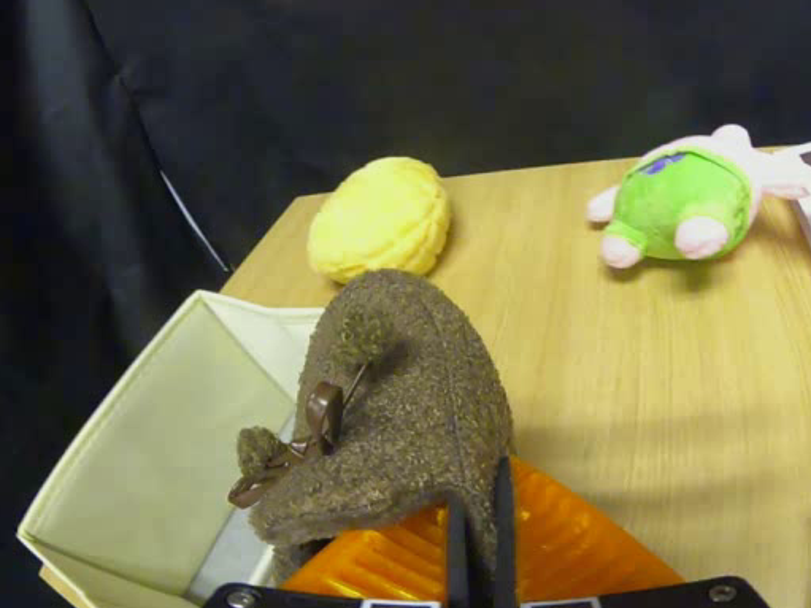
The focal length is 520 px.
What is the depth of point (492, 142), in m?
0.78
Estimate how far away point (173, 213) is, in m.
0.97
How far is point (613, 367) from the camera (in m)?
0.41
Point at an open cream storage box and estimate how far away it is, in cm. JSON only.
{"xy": [137, 480], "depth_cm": 28.0}
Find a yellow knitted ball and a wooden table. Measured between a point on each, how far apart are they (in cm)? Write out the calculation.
Yellow knitted ball: pixel (380, 218), depth ≈ 51.4 cm
Wooden table: pixel (724, 400), depth ≈ 34.5 cm
Gap in the image plane ≈ 32.9 cm
Depth gap = 51.4 − 34.5 = 16.9 cm
Distance = √(gap in the image plane² + depth gap²) = √(32.9² + 16.9²) = 37.0 cm
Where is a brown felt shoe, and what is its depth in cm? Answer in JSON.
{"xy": [391, 416], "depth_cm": 12.9}
